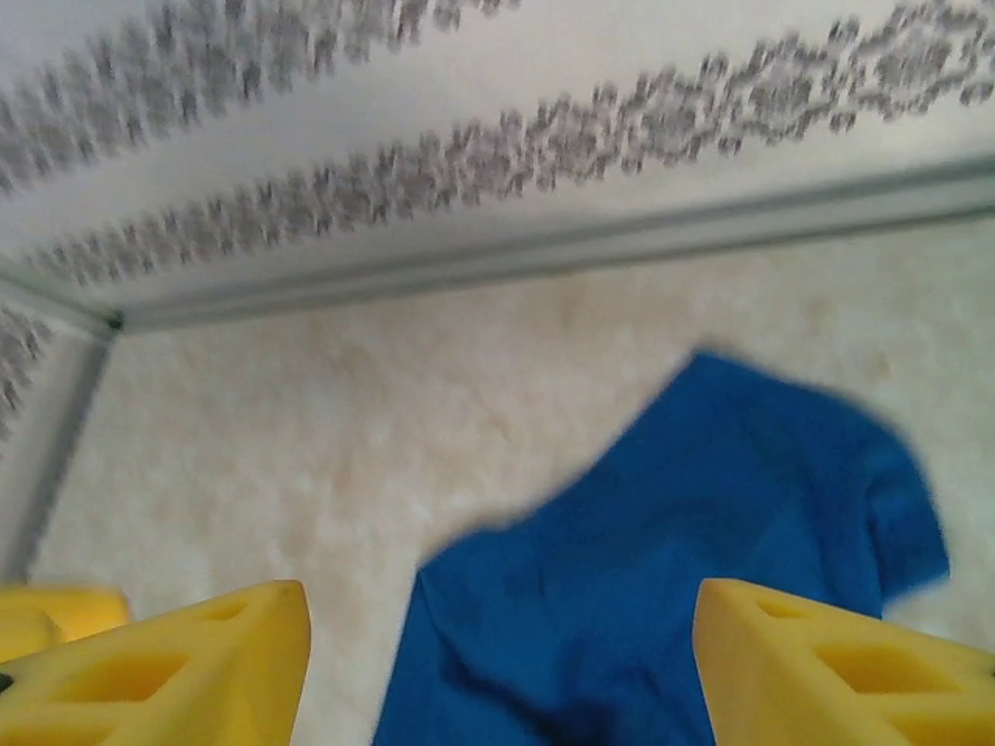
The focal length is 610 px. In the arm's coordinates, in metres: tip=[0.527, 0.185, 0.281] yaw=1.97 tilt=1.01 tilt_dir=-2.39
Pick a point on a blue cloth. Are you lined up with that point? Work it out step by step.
Blue cloth: at (548, 633)
Where the gripper would land if it went straight down: (748, 661)
Gap right in the image ~ -0.101 m
Gap up in the image ~ 0.016 m
Image right, in the arm's axes = (cos(yaw), sin(yaw)) = (cos(1.97), sin(1.97)) = (-0.389, 0.921)
Image up, in the arm's axes = (-sin(yaw), cos(yaw)) = (-0.921, -0.389)
Move = gap right * image right + gap up * image up = -0.101 * (-0.389, 0.921) + 0.016 * (-0.921, -0.389) = (0.025, -0.099) m
Target = tip + move = (0.527, 0.185) + (0.025, -0.099) = (0.552, 0.086) m
Length of the move = sqrt(0.025**2 + (-0.099)**2) = 0.102 m
Lined up (within 0.02 m)? 0.102 >= 0.02, so no
